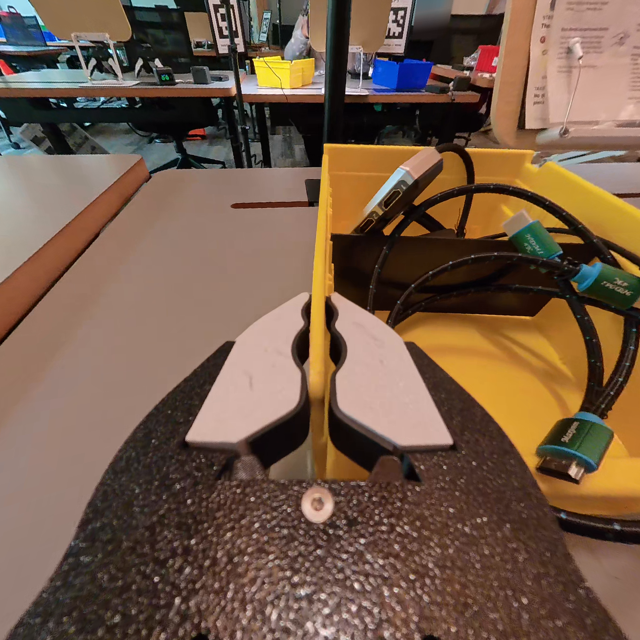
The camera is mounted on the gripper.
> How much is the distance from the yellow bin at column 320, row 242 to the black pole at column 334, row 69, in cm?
Looks like 68.4 centimetres.
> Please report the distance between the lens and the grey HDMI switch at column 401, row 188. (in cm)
Around 16.7 centimetres.
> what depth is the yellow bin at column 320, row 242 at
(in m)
Depth: 0.145 metres.
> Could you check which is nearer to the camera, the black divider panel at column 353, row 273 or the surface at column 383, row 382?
Pretty sure it's the surface at column 383, row 382.
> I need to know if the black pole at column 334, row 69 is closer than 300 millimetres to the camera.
no
